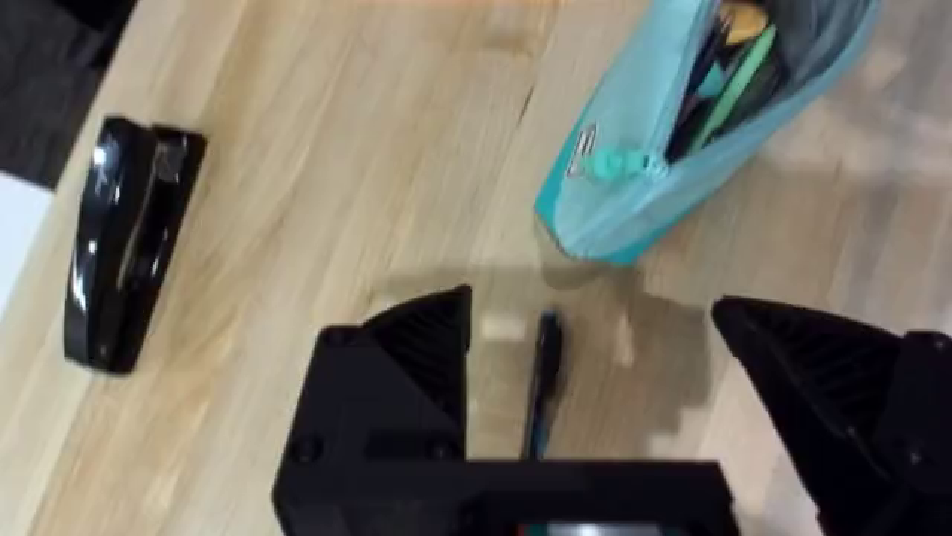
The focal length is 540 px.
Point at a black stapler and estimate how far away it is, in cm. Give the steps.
Pixel: (128, 237)
Edge pixels: (87, 365), (156, 125)
Apparent size = √((156 − 87)² + (365 − 125)²) = 250 px
Actual size ≈ 16.7 cm
Distance = focal length × actual size / apparent size = 540 × 16.7 / 250 = 36.1 cm
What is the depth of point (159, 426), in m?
0.383
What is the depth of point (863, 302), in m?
0.347
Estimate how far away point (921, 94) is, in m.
0.359
